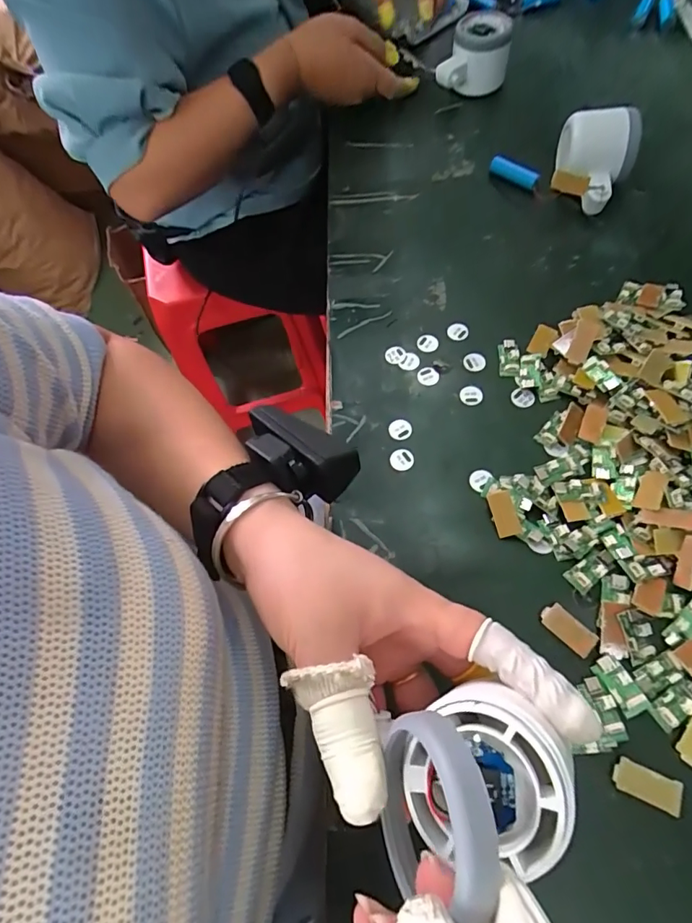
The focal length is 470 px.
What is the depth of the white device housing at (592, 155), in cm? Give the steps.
Edge pixels: (595, 108), (595, 215)
Physical span ~ 10.0 cm
Apparent span = 215 - 108 = 107 px
Distance = focal length * physical span / apparent span = 470 * 10.0 / 107 = 43.9 cm
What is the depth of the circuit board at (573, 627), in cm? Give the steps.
Edge pixels: (543, 609), (593, 650)
Physical span ~ 3.9 cm
Apparent span = sqrt((593 - 543)**2 + (650 - 609)**2) = 65 px
Distance = focal length * physical span / apparent span = 470 * 3.9 / 65 = 28.2 cm
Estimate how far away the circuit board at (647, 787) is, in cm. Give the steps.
Edge pixels: (613, 768), (682, 802)
Physical span ~ 4.1 cm
Apparent span = sqrt((682 - 613)**2 + (802 - 768)**2) = 77 px
Distance = focal length * physical span / apparent span = 470 * 4.1 / 77 = 25.0 cm
